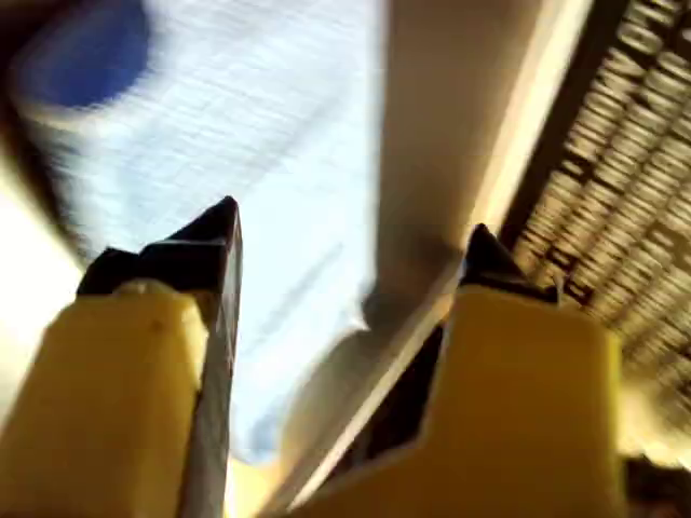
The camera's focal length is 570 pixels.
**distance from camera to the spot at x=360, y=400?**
713 mm

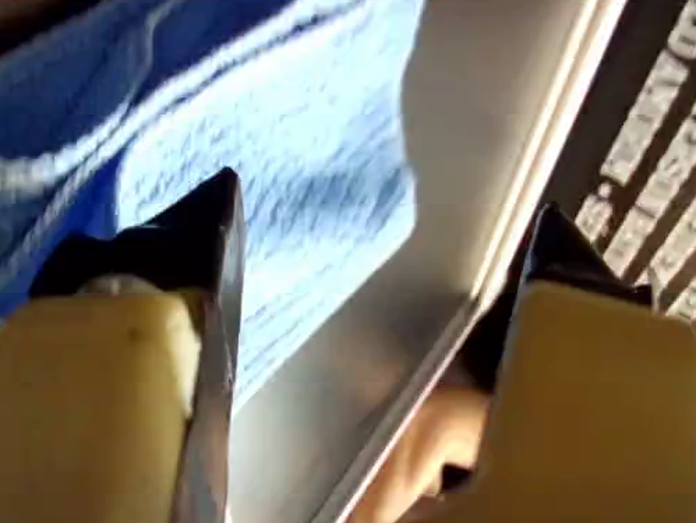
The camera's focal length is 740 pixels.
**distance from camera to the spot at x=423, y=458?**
920 mm

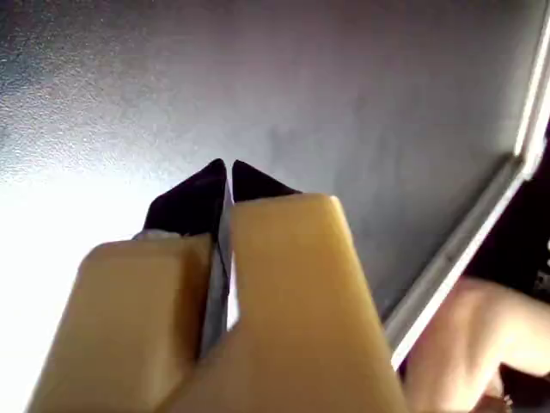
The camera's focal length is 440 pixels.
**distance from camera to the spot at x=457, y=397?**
518 mm

